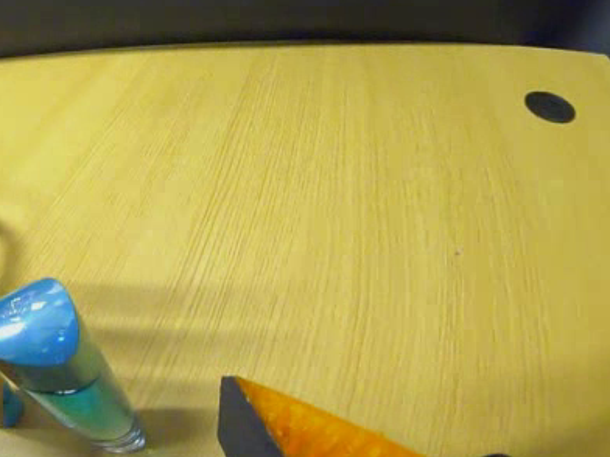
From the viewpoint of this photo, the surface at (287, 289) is 33.5 centimeters away.
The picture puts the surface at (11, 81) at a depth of 57.3 centimeters.
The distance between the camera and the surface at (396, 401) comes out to 27.4 centimeters.
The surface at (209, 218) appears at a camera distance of 38.4 centimeters.
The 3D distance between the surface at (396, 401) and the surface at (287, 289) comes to 11.4 centimeters.
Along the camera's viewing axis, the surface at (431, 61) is 54.4 centimeters out.
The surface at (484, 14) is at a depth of 53.9 centimeters.
